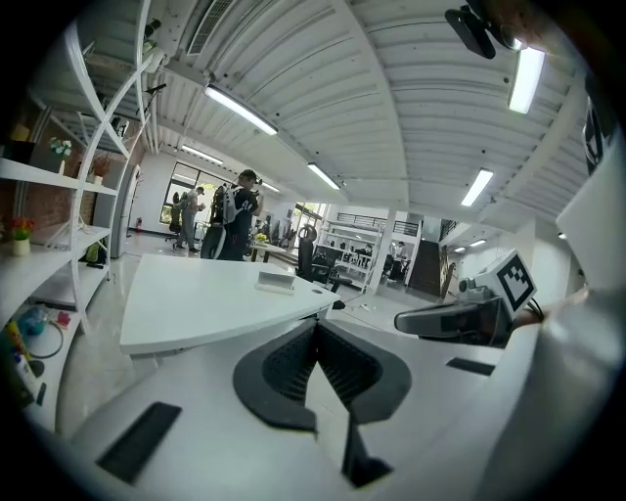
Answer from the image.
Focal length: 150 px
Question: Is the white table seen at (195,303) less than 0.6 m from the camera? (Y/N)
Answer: Y.

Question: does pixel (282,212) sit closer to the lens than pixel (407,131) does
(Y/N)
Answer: N.

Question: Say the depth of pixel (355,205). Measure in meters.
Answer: ~4.49 m.

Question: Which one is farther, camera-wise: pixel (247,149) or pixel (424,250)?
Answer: Pixel (424,250).

